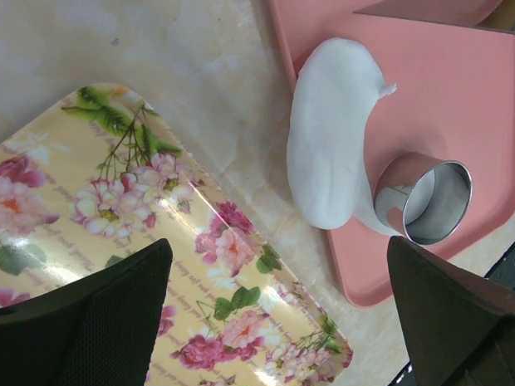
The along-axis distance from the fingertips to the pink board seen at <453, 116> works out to 16.4 centimeters.
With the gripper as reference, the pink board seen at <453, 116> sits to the right.
